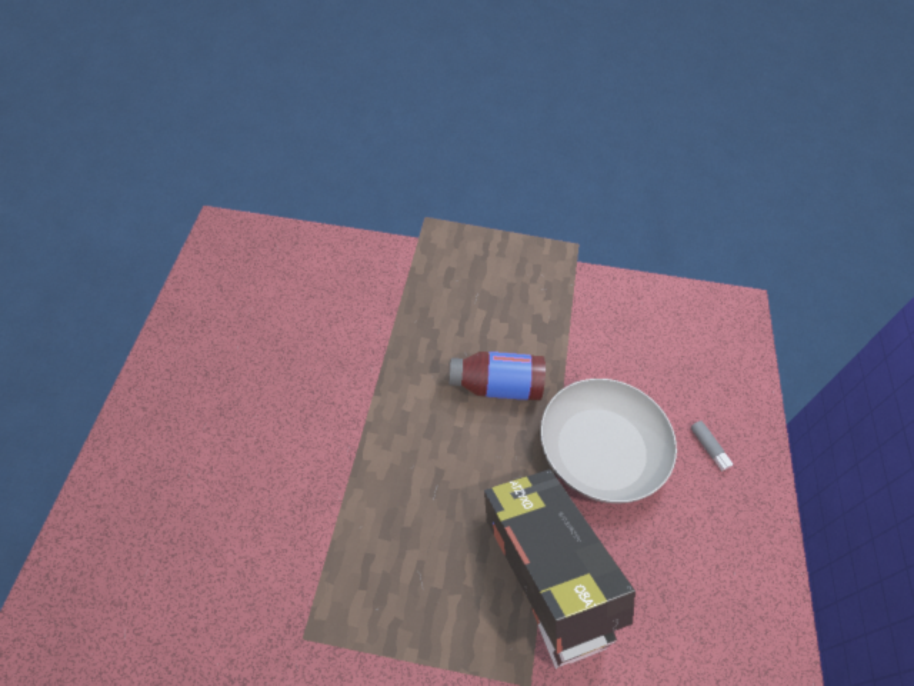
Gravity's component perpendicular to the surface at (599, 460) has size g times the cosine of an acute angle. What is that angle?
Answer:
Approx. 0°
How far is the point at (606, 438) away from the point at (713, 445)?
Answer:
Approx. 11.4 cm
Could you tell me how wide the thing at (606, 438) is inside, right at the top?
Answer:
Approx. 13.7 cm
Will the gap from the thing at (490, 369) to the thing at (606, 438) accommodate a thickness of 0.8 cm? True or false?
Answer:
True
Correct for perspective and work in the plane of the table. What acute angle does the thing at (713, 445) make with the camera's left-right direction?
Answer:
Approx. 65°
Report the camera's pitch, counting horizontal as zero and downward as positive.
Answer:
Approx. 56°
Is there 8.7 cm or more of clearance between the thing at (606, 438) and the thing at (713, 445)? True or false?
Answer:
False
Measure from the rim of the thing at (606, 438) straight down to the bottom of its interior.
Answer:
Approx. 2.8 cm
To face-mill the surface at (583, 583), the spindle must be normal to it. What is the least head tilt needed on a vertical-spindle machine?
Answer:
Approx. 25°
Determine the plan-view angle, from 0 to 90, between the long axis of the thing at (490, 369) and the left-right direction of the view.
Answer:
Approx. 3°
